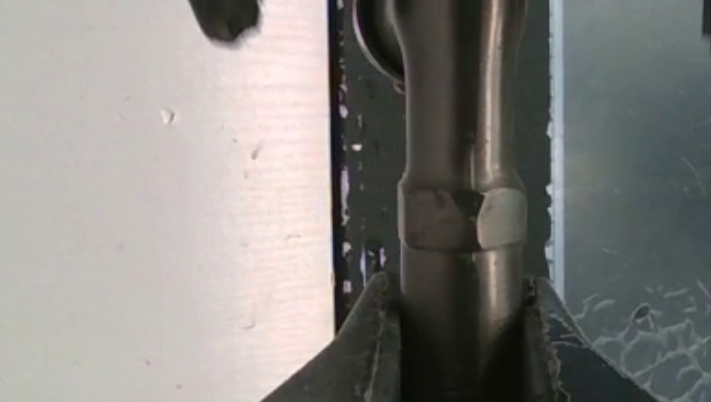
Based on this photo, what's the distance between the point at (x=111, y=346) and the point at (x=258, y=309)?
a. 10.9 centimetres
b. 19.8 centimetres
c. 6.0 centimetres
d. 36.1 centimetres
c
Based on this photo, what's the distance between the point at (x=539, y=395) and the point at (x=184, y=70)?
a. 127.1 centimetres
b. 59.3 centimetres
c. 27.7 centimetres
c
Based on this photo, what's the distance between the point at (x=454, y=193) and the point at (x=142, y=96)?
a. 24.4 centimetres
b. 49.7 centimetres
a
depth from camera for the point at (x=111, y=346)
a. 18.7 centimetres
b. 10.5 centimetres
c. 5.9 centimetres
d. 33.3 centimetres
d
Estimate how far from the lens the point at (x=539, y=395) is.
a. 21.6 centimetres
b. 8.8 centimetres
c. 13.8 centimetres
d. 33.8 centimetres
b
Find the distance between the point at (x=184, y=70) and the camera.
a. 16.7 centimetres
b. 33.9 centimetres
b
